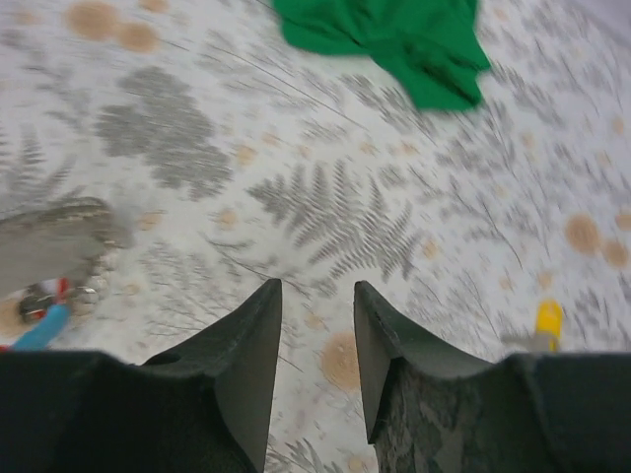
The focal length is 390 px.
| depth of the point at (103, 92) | 12.6 inches. |
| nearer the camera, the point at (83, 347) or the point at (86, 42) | The point at (83, 347). |
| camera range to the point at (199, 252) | 12.1 inches. |
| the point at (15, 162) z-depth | 11.7 inches. |
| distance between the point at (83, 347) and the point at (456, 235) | 12.5 inches. |
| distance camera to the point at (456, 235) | 13.8 inches. |
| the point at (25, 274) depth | 10.4 inches. |
